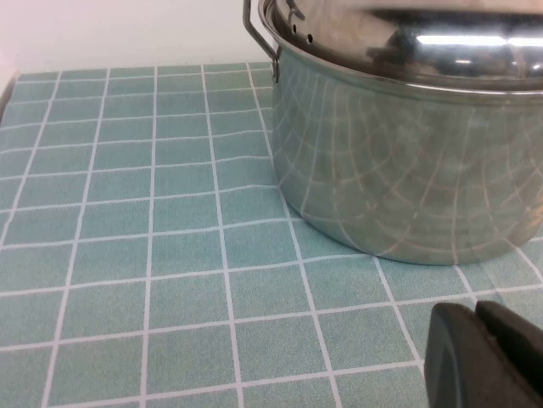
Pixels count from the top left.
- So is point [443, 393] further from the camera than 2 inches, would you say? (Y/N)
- Y
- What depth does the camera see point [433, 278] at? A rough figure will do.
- 13 inches
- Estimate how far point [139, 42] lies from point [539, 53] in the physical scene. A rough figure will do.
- 18 inches
